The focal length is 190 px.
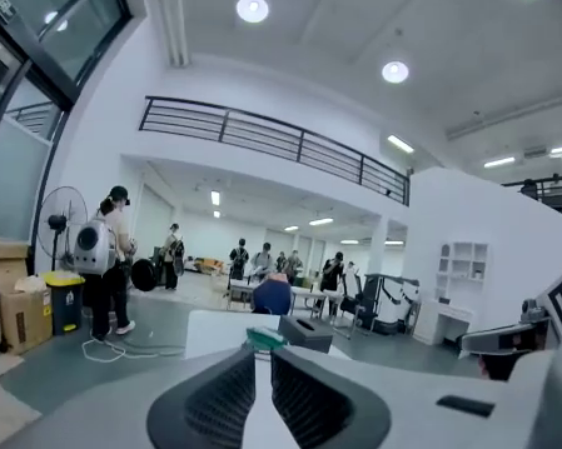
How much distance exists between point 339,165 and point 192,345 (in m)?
4.217

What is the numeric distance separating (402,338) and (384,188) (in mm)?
3314

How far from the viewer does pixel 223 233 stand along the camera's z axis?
608.1 cm

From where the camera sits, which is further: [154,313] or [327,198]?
[327,198]

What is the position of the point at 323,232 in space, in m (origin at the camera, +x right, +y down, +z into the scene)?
(1.390, 0.227, 6.190)

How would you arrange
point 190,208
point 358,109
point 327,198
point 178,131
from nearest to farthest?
1. point 178,131
2. point 327,198
3. point 358,109
4. point 190,208

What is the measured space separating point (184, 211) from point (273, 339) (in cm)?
601.8

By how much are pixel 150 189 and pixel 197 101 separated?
2533mm

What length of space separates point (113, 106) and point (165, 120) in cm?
103.0

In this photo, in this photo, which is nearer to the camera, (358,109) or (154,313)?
(154,313)

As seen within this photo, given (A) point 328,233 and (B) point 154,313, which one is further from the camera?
(A) point 328,233

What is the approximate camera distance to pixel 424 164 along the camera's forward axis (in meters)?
5.658

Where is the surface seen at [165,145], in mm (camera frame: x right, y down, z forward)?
(-1864, -1383, 2782)

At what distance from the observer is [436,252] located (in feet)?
10.926

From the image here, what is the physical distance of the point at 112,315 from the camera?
5.122ft

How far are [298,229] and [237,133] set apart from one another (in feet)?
11.827

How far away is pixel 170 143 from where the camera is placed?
2.809m

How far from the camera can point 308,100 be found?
403.1 centimetres

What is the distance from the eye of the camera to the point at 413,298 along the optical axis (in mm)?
3282

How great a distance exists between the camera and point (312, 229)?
6.104 m

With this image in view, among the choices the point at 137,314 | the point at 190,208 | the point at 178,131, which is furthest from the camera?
the point at 190,208

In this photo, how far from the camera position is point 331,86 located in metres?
4.095

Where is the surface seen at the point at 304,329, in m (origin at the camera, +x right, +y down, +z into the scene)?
(0.089, 0.358, 0.590)
